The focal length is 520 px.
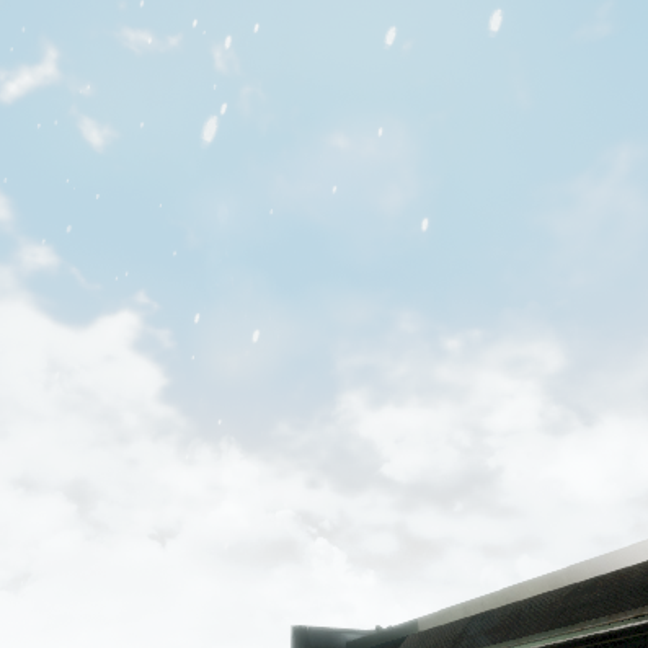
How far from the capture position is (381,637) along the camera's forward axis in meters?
9.18

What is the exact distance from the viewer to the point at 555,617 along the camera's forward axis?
5.89 meters

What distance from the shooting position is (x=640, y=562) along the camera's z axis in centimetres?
595

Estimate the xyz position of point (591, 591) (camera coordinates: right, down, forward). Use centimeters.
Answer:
(270, 269, 588)

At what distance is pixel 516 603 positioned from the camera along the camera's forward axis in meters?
6.84

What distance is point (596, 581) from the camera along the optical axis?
599 cm

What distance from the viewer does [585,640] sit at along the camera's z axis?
15.8 ft

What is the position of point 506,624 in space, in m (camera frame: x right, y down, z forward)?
(2.03, 3.36, 6.51)

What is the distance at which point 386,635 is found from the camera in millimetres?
9087

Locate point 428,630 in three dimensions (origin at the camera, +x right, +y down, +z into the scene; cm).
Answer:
(140, 423, 797)

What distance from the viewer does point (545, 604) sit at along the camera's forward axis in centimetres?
630

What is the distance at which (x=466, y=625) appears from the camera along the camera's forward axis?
724cm
